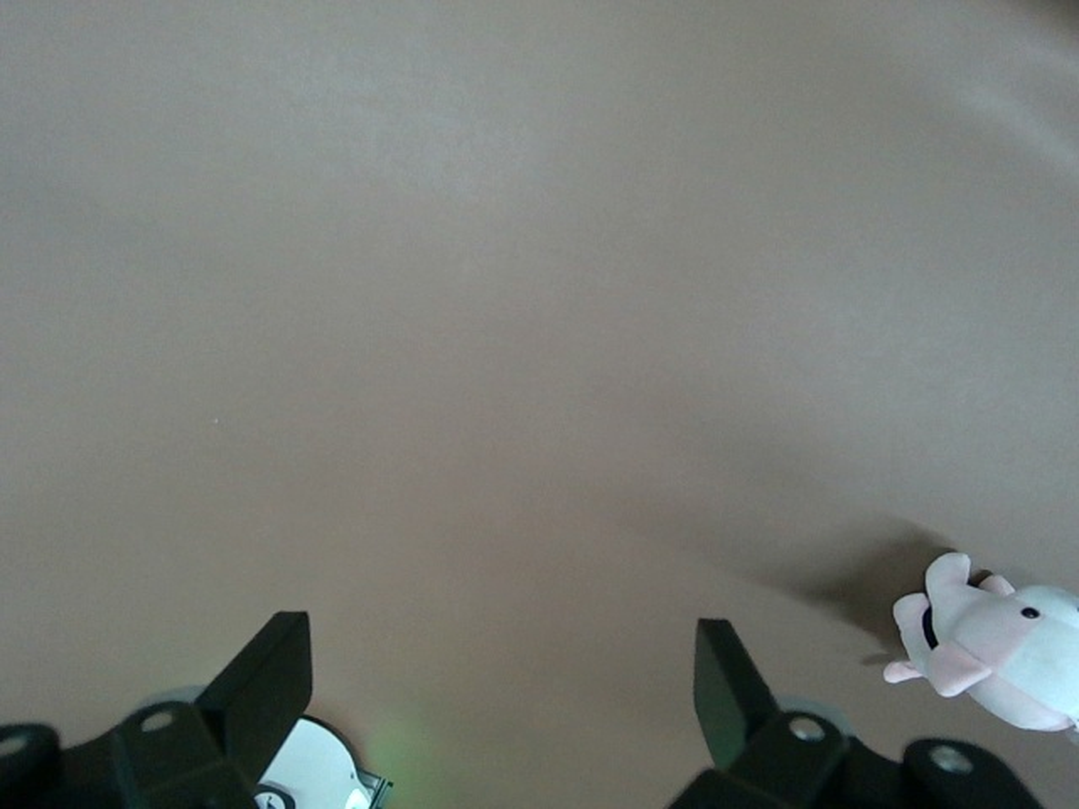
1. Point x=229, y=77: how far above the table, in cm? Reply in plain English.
Measured up from the table, point x=229, y=77 is at 0.0 cm.
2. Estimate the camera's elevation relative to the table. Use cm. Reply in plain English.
The camera is 60.4 cm above the table.
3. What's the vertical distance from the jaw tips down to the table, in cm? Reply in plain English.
The fingertips are 45.8 cm off the table.
